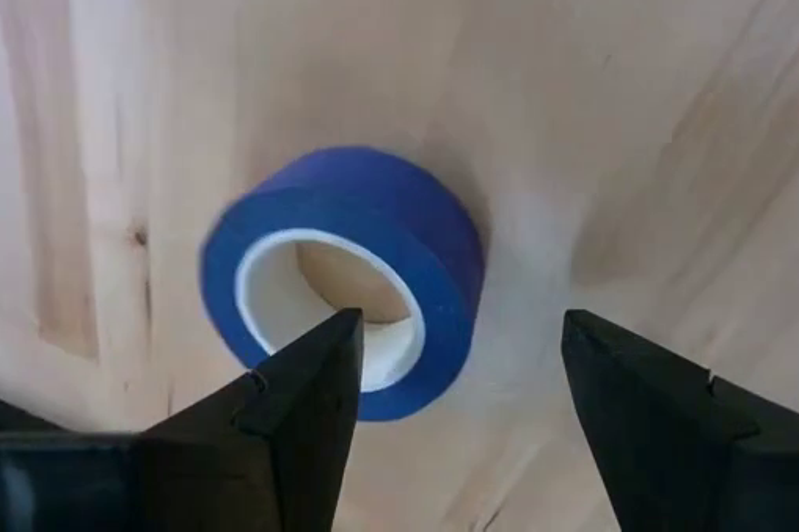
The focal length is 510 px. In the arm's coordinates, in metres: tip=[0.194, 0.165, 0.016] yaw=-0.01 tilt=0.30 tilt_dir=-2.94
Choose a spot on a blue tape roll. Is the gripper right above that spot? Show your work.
Blue tape roll: pixel (445, 242)
Where the gripper would land: (471, 342)
Error right in the picture ≈ -0.006 m
Error up in the picture ≈ 0.022 m
Picture right, in the arm's axes = (cos(yaw), sin(yaw)) = (cos(-0.01), sin(-0.01)) = (1.000, -0.010)
Picture up, in the arm's axes = (-sin(yaw), cos(yaw)) = (0.010, 1.000)
Move = error right * picture right + error up * picture up = -0.006 * (1.000, -0.010) + 0.022 * (0.010, 1.000) = (-0.006, 0.022) m
Goal = tip + move = (0.194, 0.165) + (-0.006, 0.022) = (0.188, 0.187) m
Length of the move = sqrt((-0.006)^2 + 0.022^2) = 0.023 m
Lined up (within 0.02 m)? 0.023 >= 0.02, so no
